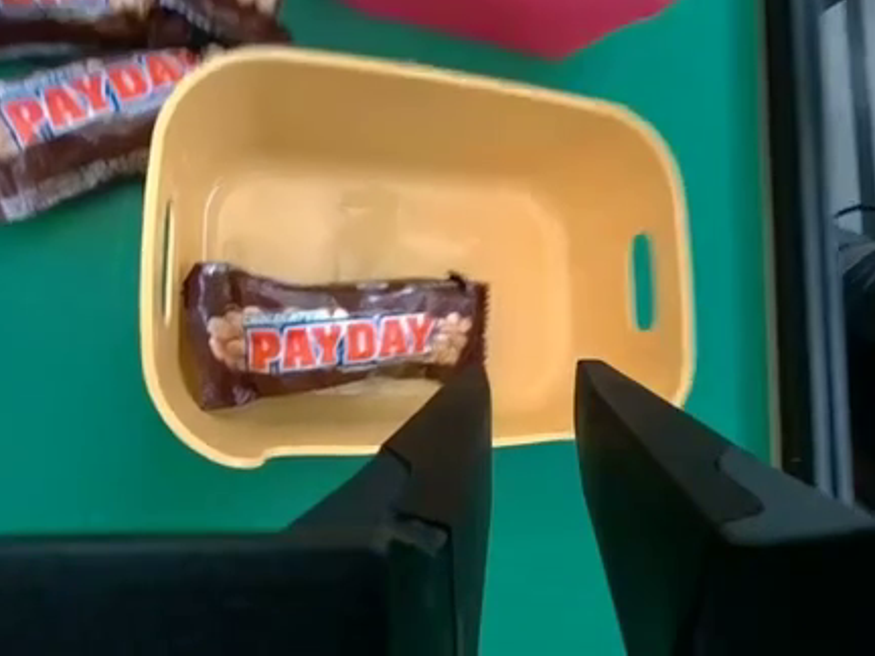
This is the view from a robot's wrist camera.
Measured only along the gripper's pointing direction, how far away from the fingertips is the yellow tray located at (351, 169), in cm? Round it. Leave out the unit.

13

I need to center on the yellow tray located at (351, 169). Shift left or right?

left

